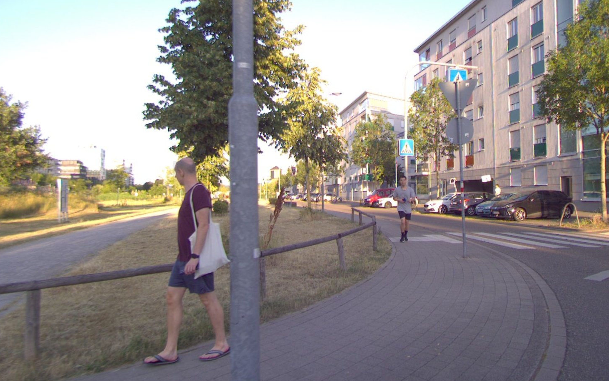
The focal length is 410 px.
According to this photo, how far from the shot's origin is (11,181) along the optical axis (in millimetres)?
34179

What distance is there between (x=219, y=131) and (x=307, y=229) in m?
7.89

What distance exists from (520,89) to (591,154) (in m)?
8.00

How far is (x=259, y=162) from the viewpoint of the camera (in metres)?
2.34

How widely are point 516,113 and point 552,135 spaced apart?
4284mm

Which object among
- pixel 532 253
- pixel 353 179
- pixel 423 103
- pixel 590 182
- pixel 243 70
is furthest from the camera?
pixel 353 179

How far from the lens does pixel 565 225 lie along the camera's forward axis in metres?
15.6

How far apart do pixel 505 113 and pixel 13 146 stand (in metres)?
32.4

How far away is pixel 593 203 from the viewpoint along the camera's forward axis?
78.1 ft

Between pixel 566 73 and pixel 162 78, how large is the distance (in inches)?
628

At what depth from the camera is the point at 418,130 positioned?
32101 millimetres

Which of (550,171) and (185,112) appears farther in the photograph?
(550,171)

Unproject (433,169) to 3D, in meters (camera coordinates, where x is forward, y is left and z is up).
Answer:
(44.94, -14.35, 2.19)

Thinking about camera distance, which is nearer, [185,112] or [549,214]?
[185,112]

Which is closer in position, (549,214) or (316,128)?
(316,128)

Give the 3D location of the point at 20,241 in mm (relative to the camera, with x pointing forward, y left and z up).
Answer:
(13276, 8533, -1465)

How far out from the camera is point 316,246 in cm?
1066

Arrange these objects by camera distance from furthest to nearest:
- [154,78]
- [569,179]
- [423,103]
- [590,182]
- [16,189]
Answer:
[16,189]
[423,103]
[569,179]
[590,182]
[154,78]

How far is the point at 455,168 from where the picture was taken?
40154 millimetres

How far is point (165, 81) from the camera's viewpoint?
7.13 metres

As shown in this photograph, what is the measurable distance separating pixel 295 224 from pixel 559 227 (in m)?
10.4

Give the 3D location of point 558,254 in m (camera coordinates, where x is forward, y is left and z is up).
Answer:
(8.64, -5.53, -1.34)

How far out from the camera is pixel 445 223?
682 inches
